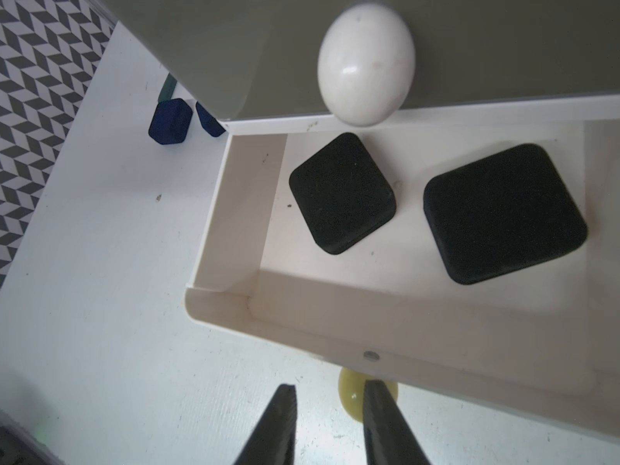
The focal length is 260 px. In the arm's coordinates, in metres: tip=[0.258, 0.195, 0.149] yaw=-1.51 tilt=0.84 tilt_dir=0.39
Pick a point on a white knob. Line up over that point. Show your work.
White knob: at (367, 49)
Going straight down, the gripper lands at: (348, 379)
Error right in the picture: about 0.026 m
Error up in the picture: about 0.086 m
Picture right, in the arm's axes = (cos(yaw), sin(yaw)) = (cos(-1.51), sin(-1.51)) = (0.061, -0.998)
Picture up, in the arm's axes = (-sin(yaw), cos(yaw)) = (0.998, 0.061)
Move = error right * picture right + error up * picture up = 0.026 * (0.061, -0.998) + 0.086 * (0.998, 0.061) = (0.087, -0.021) m
New position = tip + move = (0.258, 0.195) + (0.087, -0.021) = (0.345, 0.174) m
Length of the move = sqrt(0.087^2 + (-0.021)^2) = 0.089 m
Lined up before moving (within 0.02 m)? 0.089 >= 0.02, so no
